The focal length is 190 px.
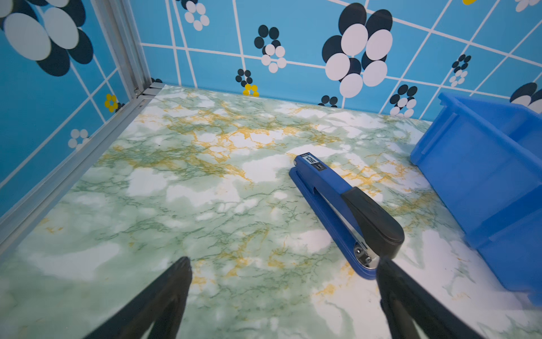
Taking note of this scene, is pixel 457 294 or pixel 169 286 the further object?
pixel 457 294

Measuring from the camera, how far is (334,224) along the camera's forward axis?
0.220 metres

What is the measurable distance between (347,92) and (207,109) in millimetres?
326

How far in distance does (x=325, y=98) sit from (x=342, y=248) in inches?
13.88

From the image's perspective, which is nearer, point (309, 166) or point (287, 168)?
point (309, 166)

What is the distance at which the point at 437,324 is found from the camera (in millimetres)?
58

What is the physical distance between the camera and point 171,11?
0.342 m

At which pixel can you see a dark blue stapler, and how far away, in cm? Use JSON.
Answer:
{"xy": [346, 205], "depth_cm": 19.6}

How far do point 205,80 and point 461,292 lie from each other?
51.4 cm

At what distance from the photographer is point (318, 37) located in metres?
0.387

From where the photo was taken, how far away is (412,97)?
48.4 centimetres

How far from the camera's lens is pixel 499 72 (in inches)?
18.07

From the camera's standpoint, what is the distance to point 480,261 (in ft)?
0.747

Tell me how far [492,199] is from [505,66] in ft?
1.449

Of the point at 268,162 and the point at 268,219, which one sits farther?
the point at 268,162

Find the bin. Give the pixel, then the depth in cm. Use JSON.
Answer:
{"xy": [475, 164], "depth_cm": 24.3}

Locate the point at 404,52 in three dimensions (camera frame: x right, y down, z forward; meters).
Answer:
(0.270, -0.216, 0.417)

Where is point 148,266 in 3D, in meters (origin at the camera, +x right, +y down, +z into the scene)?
(-0.121, 0.092, 0.172)

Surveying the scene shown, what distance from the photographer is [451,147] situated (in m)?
0.276
